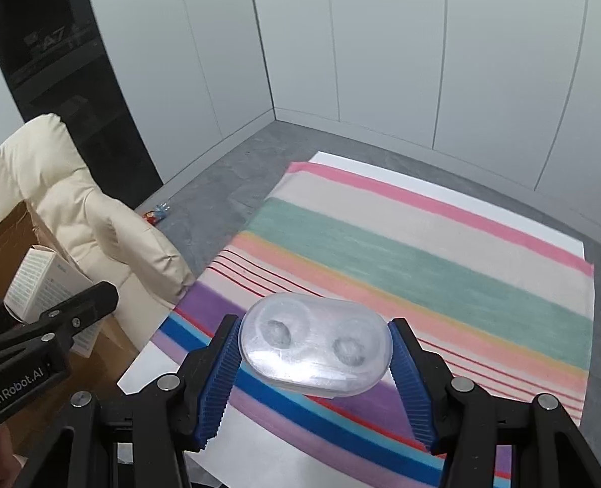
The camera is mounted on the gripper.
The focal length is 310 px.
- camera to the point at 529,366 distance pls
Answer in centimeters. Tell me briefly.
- Along the camera's viewing axis, the point at 529,366 is 28.2 cm out.
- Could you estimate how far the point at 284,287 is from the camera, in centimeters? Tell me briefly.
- The distance between the lens and the point at 284,287 is 41.1 cm.
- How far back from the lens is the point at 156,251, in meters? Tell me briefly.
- From where the picture was taken, the point at 156,251 is about 0.410 m away.
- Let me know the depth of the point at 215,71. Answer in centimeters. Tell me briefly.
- The point at 215,71 is at a depth of 120.7 cm.
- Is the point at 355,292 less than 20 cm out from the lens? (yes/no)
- No.
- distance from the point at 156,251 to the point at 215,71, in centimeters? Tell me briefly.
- Straight-line distance, the point at 156,251 to the point at 215,71: 113.5 cm.
